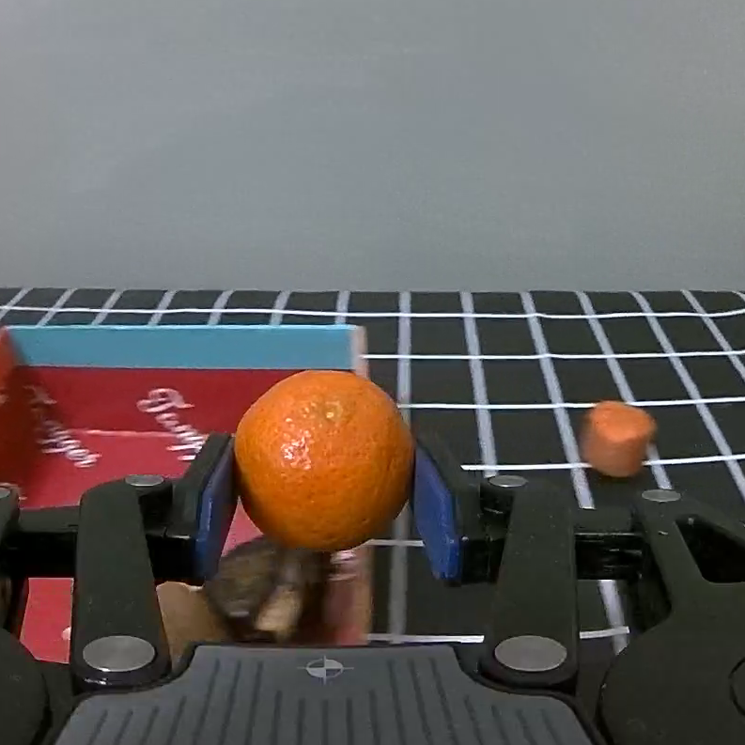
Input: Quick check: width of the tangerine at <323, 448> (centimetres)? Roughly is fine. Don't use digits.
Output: Three centimetres
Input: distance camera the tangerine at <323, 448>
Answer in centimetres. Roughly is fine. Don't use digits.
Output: Twelve centimetres
